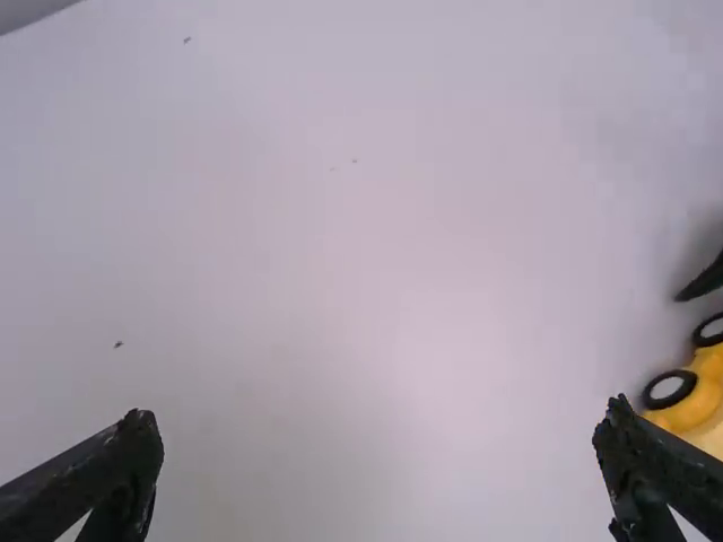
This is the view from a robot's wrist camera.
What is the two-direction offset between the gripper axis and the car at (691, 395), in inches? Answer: You'd move 6.0 in right and 2.8 in down.
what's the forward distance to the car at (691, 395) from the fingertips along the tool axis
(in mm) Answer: Approx. 91 mm.
